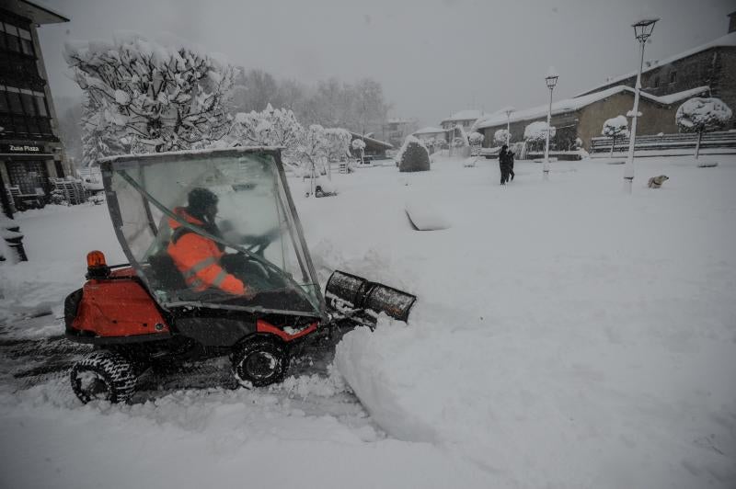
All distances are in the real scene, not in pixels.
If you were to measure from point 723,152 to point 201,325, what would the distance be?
27414 millimetres

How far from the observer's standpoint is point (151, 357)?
3047mm

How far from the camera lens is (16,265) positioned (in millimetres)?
6555

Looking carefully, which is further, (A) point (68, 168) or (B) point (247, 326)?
(A) point (68, 168)

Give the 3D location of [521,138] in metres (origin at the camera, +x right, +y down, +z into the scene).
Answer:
(16.02, -11.12, 33.47)

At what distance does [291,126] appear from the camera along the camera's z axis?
21156 mm

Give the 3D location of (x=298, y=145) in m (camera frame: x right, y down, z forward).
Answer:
(-4.40, -6.26, 20.27)

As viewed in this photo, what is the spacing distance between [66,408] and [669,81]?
4385 centimetres

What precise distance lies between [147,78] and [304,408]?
6.48 m

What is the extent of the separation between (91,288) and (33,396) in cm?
145

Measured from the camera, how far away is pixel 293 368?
348 cm

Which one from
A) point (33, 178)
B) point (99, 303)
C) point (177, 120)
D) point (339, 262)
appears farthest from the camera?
point (33, 178)

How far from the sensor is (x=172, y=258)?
2818 mm

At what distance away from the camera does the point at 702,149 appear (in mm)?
20594

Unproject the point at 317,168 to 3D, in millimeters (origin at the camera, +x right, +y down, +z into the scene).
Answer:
(-4141, -6268, 26422)

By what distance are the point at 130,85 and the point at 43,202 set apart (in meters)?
19.2

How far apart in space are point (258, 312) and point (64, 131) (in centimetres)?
8408

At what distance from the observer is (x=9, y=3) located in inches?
682

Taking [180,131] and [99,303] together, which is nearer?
[99,303]

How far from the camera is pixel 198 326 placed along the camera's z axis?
9.59 feet

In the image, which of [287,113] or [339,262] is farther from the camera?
[287,113]

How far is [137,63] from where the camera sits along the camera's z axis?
5742 millimetres

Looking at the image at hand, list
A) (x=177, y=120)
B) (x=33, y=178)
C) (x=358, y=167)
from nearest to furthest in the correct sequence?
(x=177, y=120) < (x=33, y=178) < (x=358, y=167)
